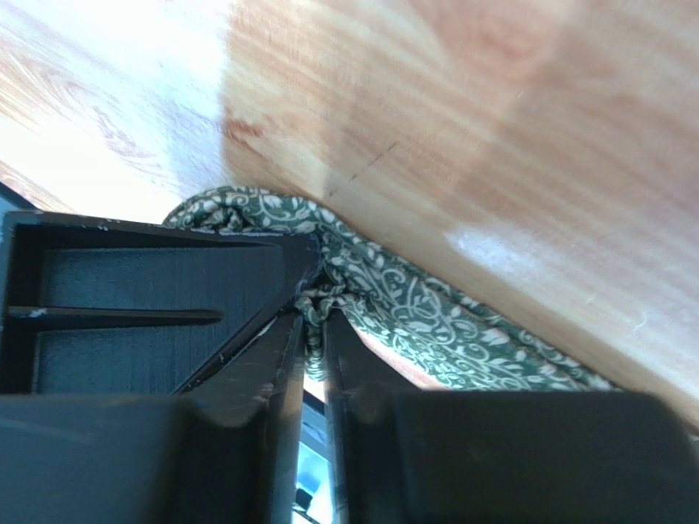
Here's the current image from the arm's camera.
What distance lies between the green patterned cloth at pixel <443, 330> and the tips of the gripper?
Distance is 4.1 cm.
